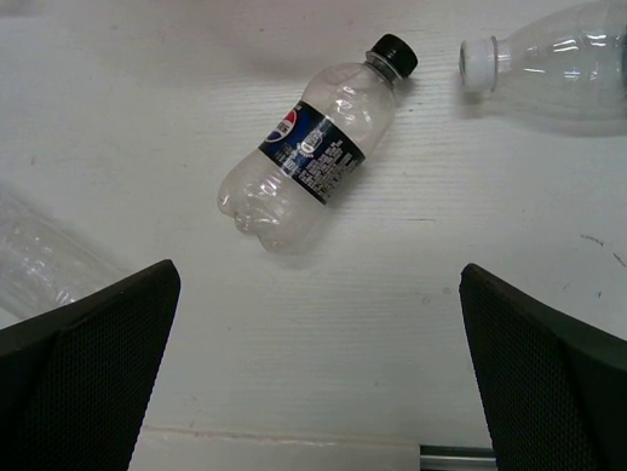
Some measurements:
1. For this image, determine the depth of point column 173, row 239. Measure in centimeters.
Estimated at 35.7 centimeters.
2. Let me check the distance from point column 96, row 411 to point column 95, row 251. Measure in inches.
Somewhere around 11.3 inches.
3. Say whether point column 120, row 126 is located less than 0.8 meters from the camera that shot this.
Yes
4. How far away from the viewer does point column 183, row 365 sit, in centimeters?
It's 35.6 centimeters away.
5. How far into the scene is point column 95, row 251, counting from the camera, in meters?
Roughly 0.368 meters.
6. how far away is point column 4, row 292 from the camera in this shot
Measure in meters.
Around 0.381 meters.
